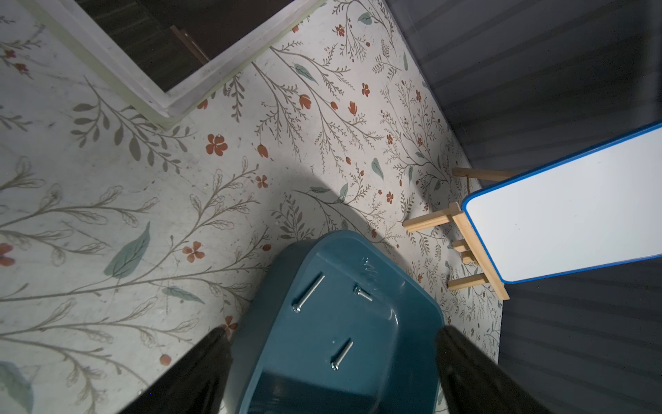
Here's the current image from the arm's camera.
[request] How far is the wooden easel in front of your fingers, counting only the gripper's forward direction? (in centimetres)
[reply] 19.6 centimeters
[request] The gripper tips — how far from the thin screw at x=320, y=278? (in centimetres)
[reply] 14.5 centimeters
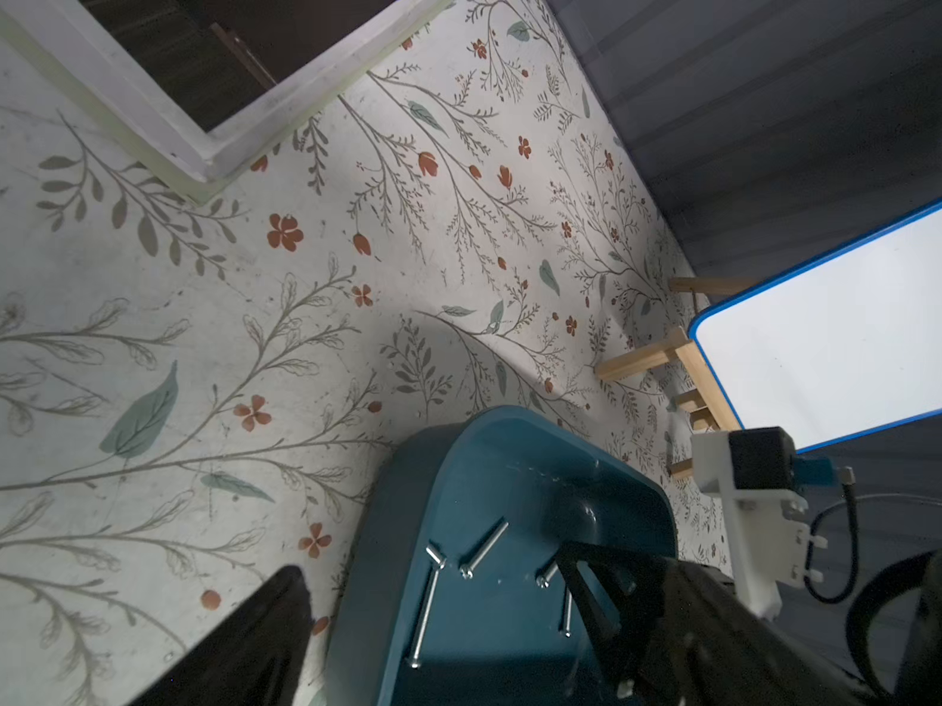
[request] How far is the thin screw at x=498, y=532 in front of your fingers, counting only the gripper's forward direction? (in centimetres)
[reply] 11.9 centimeters
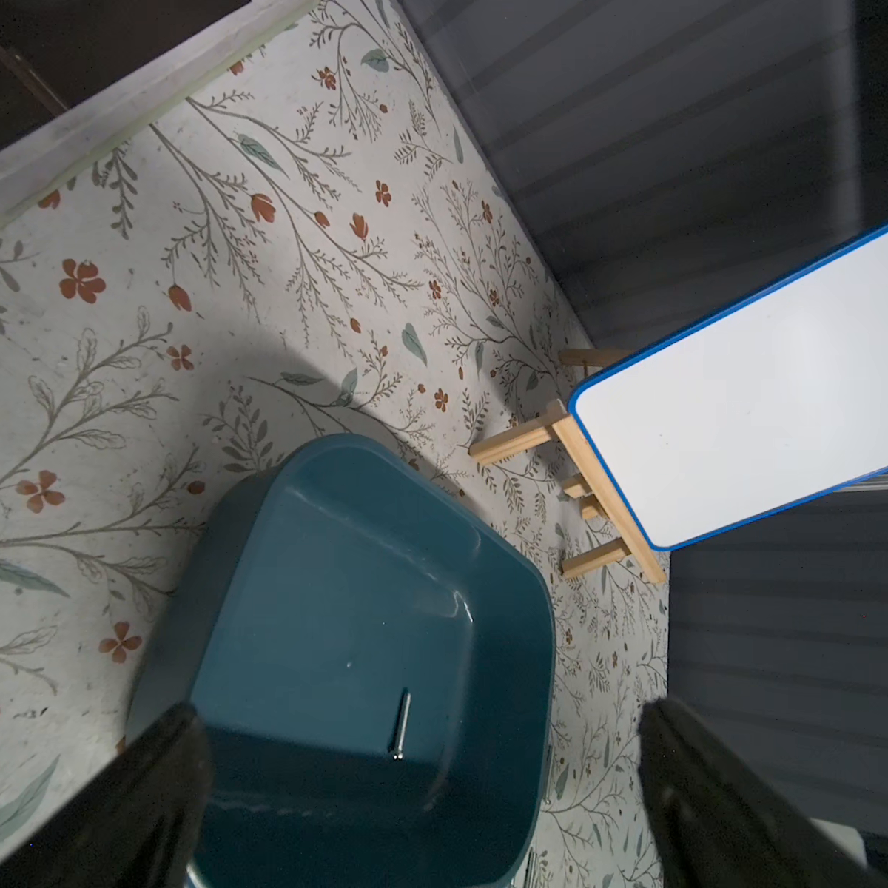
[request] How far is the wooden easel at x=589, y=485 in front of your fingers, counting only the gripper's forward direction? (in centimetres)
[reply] 25.7 centimeters
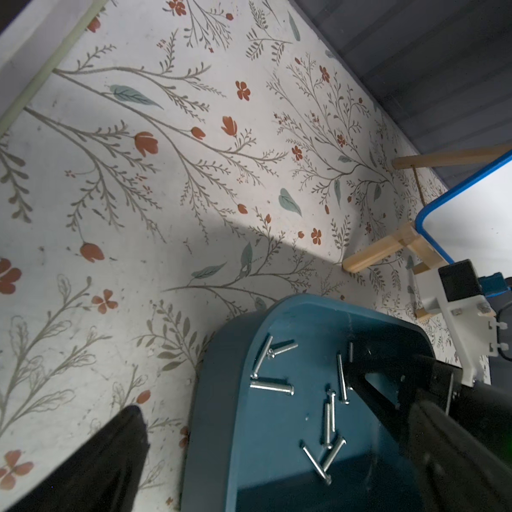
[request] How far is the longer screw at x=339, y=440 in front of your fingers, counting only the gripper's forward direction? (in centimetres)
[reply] 9.6 centimeters
